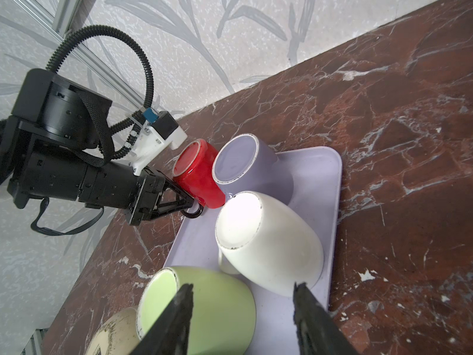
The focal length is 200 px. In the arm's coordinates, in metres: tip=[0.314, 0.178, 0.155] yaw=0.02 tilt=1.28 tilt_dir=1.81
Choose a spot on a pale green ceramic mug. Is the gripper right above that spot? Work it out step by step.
Pale green ceramic mug: pixel (223, 322)
Going straight down, the gripper lands at: (331, 330)
Offset right in the picture ≈ -0.084 m
Offset up in the picture ≈ 0.008 m
Picture right, in the arm's axes = (cos(yaw), sin(yaw)) = (cos(0.02), sin(0.02)) = (1.000, 0.020)
Picture up, in the arm's axes = (-sin(yaw), cos(yaw)) = (-0.020, 1.000)
Move = offset right × picture right + offset up × picture up = -0.084 × (1.000, 0.020) + 0.008 × (-0.020, 1.000) = (-0.084, 0.006) m
New position = tip + move = (0.314, 0.178) + (-0.084, 0.006) = (0.230, 0.184) m
Length of the move = √((-0.084)² + 0.006²) = 0.084 m
Lined up (within 0.02 m)? 0.084 ≥ 0.02, so no
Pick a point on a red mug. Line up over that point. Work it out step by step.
Red mug: pixel (193, 164)
Going straight down, the gripper lands at: (331, 330)
Offset right in the picture ≈ -0.116 m
Offset up in the picture ≈ 0.191 m
Picture right, in the arm's axes = (cos(yaw), sin(yaw)) = (cos(0.02), sin(0.02)) = (1.000, 0.020)
Picture up, in the arm's axes = (-sin(yaw), cos(yaw)) = (-0.020, 1.000)
Move = offset right × picture right + offset up × picture up = -0.116 × (1.000, 0.020) + 0.191 × (-0.020, 1.000) = (-0.120, 0.189) m
New position = tip + move = (0.314, 0.178) + (-0.120, 0.189) = (0.194, 0.367) m
Length of the move = √((-0.120)² + 0.189²) = 0.224 m
Lined up already (within 0.02 m)? 0.224 ≥ 0.02, so no
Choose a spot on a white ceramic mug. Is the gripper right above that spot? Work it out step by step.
White ceramic mug: pixel (270, 247)
Going straight down, the gripper lands at: (331, 330)
Offset right in the picture ≈ -0.008 m
Offset up in the picture ≈ 0.043 m
Picture right, in the arm's axes = (cos(yaw), sin(yaw)) = (cos(0.02), sin(0.02)) = (1.000, 0.020)
Picture up, in the arm's axes = (-sin(yaw), cos(yaw)) = (-0.020, 1.000)
Move = offset right × picture right + offset up × picture up = -0.008 × (1.000, 0.020) + 0.043 × (-0.020, 1.000) = (-0.009, 0.043) m
New position = tip + move = (0.314, 0.178) + (-0.009, 0.043) = (0.305, 0.221) m
Length of the move = √((-0.009)² + 0.043²) = 0.044 m
Lined up (within 0.02 m)? 0.044 ≥ 0.02, so no
